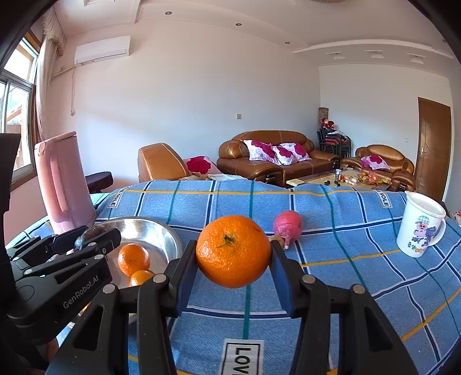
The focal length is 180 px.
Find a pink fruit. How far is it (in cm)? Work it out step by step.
Position in the image: (288, 225)
Endpoints: (277, 235), (302, 218)
Size in the image = √((302 − 277)² + (235 − 218)²) = 30 px
True size ≈ 4.7 cm
Distance from the camera = focal length × true size ÷ size in the image = 180 × 4.7 ÷ 30 = 28.2 cm
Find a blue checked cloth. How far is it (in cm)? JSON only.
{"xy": [344, 272], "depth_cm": 19.7}
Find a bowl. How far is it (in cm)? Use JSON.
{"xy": [170, 242], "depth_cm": 24.2}
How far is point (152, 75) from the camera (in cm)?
179.9
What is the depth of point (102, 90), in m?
1.501
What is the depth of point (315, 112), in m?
3.640
